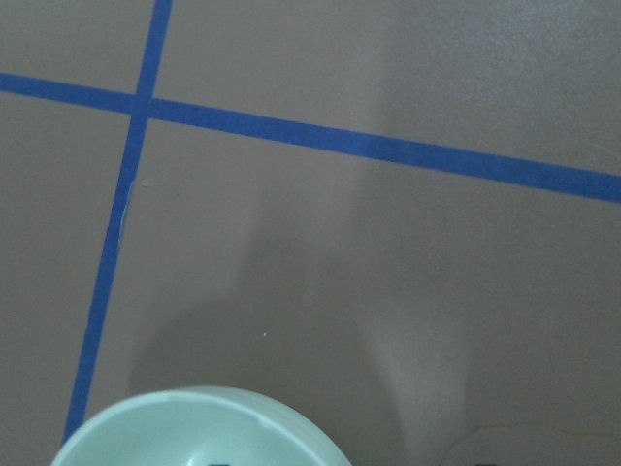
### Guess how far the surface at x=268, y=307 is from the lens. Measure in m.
0.201

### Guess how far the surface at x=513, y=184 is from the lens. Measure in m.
0.175

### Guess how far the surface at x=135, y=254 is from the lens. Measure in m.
0.220

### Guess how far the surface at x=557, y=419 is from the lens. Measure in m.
0.169

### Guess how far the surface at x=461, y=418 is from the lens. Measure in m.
0.178

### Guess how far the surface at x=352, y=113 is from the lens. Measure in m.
0.193

